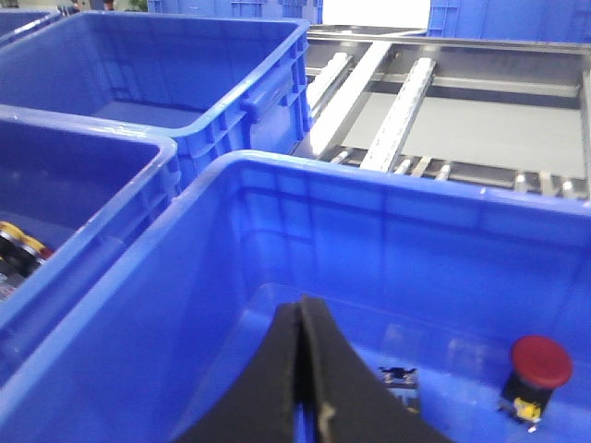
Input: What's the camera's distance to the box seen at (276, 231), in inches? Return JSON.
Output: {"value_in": 16.3}
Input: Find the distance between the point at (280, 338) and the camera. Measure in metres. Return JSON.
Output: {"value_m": 0.093}
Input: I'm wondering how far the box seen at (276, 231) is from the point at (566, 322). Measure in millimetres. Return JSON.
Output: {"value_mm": 242}
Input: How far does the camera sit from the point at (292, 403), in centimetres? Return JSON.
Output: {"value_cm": 7.3}
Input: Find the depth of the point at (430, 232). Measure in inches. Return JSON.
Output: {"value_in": 13.4}
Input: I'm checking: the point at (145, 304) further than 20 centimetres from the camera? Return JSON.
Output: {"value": true}
